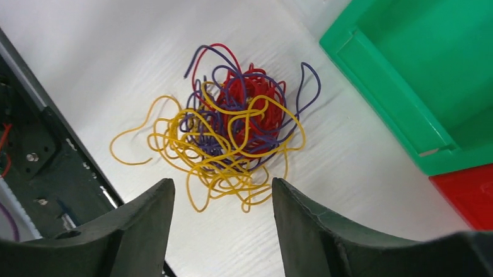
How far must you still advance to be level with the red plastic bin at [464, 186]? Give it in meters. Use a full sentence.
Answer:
The forward distance from the fingertips along the gripper's axis to the red plastic bin is 0.006 m.
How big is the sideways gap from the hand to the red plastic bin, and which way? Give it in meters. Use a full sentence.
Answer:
The lateral shift required before the jaws line up with the red plastic bin is 0.148 m right.
